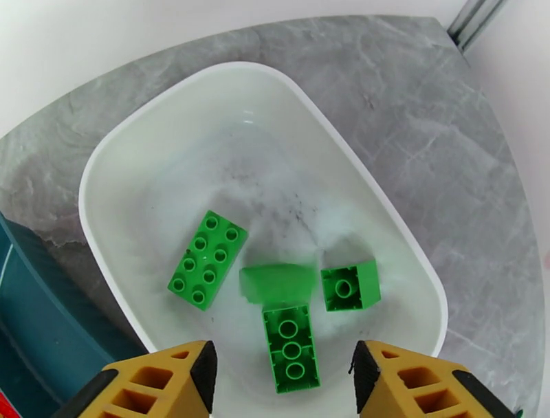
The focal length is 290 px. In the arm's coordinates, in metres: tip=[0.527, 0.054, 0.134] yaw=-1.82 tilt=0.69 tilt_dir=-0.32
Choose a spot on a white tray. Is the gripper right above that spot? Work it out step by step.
White tray: at (103, 172)
Where the gripper would land: (278, 314)
Gap right in the picture: about -0.117 m
Gap up in the picture: about 0.090 m
Picture right, in the arm's axes = (cos(yaw), sin(yaw)) = (cos(-1.82), sin(-1.82)) = (-0.247, -0.969)
Picture up, in the arm's axes = (-sin(yaw), cos(yaw)) = (0.969, -0.247)
Move = gap right * picture right + gap up * picture up = -0.117 * (-0.247, -0.969) + 0.090 * (0.969, -0.247) = (0.116, 0.091) m
Goal = tip + move = (0.527, 0.054) + (0.116, 0.091) = (0.643, 0.145) m
Length of the move = sqrt(0.116^2 + 0.091^2) = 0.147 m
Lined up (within 0.02 m)? 0.147 >= 0.02, so no
